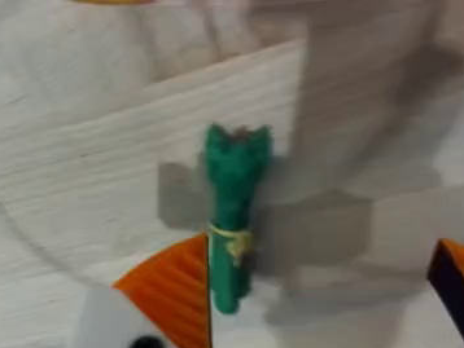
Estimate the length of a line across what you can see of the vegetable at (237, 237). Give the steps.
Physical span ≈ 9.8 cm
Endpoints: (237, 130), (237, 308)
Apparent span = 308 - 130 = 178 px
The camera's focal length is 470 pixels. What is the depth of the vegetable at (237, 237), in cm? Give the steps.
Depth = focal length · physical span / apparent span = 470 · 9.8 / 178 = 25.9 cm
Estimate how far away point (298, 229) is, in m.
0.272
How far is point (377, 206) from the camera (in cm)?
26.2
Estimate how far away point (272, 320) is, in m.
0.299
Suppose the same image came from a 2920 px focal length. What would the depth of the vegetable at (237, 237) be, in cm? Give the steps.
Depth = focal length · physical span / apparent span = 2920 · 9.8 / 178 = 160.8 cm
